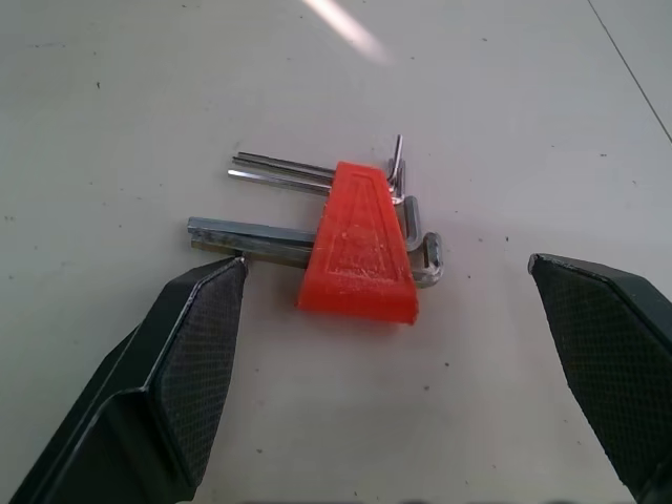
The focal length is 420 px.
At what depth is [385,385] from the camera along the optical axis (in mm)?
94

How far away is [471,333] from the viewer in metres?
0.103

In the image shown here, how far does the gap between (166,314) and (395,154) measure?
0.089 m

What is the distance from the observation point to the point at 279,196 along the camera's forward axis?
0.373ft

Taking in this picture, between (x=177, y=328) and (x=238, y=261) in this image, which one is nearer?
(x=177, y=328)

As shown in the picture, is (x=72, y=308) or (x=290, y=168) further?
(x=290, y=168)

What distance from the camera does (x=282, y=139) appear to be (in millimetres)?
125

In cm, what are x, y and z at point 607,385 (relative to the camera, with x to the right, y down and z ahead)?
(5.0, 2.4, 7.4)

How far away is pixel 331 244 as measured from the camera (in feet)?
0.330

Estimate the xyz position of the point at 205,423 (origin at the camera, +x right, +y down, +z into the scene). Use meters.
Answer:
(-0.022, 0.030, 0.072)

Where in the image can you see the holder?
(359,246)

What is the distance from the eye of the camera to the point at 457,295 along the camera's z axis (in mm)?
108

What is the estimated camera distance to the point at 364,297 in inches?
3.76

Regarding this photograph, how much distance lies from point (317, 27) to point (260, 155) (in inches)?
2.76

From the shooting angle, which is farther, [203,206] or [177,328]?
[203,206]

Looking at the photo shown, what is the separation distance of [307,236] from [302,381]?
0.122ft

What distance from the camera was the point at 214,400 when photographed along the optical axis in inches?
3.06

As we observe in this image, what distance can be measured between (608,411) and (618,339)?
0.57 inches
